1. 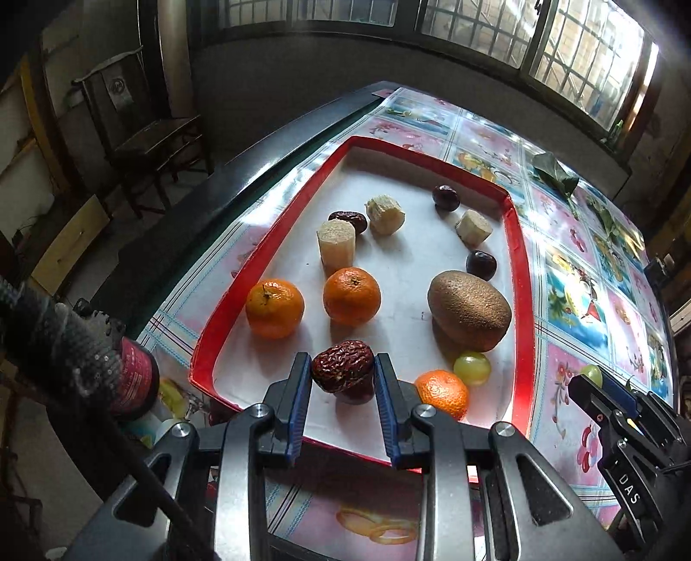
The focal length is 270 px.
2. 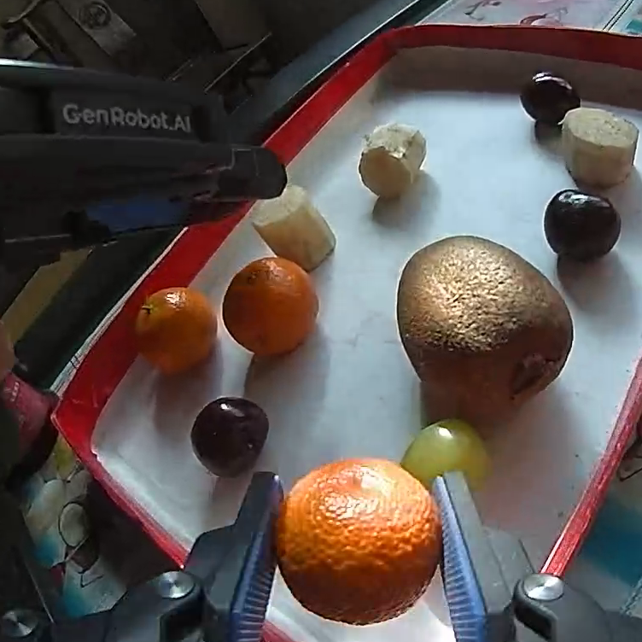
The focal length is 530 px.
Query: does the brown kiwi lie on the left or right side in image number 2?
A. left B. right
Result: B
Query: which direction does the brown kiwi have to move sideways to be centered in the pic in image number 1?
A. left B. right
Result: A
